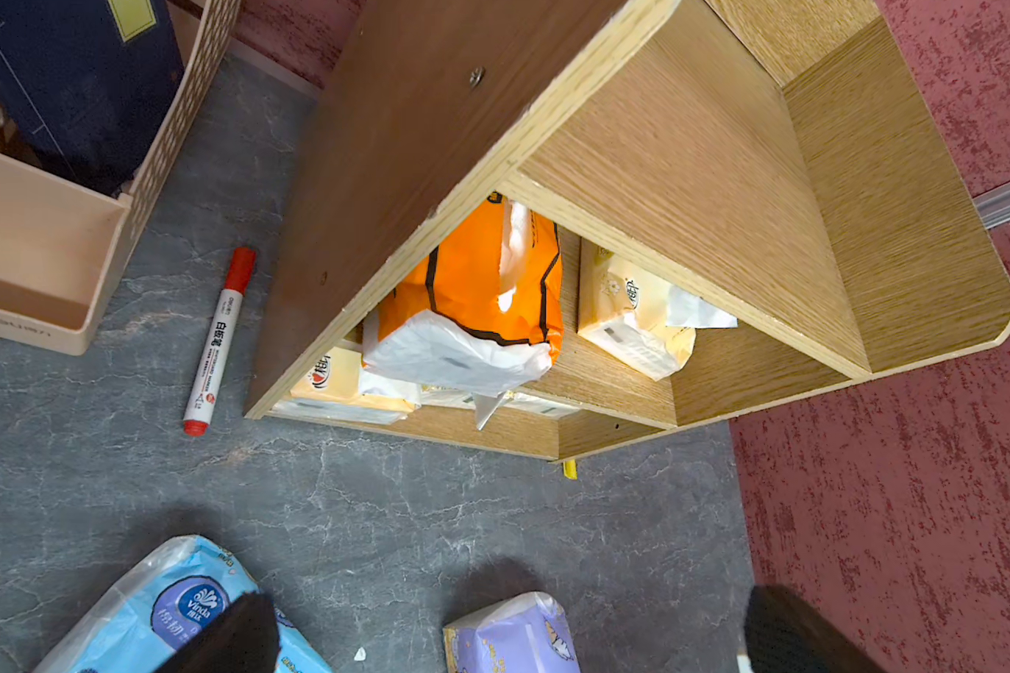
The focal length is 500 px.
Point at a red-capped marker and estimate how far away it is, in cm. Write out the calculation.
Position in the image: (241, 267)
Opposite edges: (192, 435), (245, 247)
Size in the image = √((245 − 192)² + (435 − 247)²) = 195 px
True size ≈ 14.5 cm
Distance from the camera = focal length × true size / size in the image = 500 × 14.5 / 195 = 37.2 cm
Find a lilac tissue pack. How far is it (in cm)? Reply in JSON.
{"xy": [511, 659], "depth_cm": 38.6}
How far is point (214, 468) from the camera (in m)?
0.358
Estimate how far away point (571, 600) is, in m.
0.515
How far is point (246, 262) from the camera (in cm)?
40.3
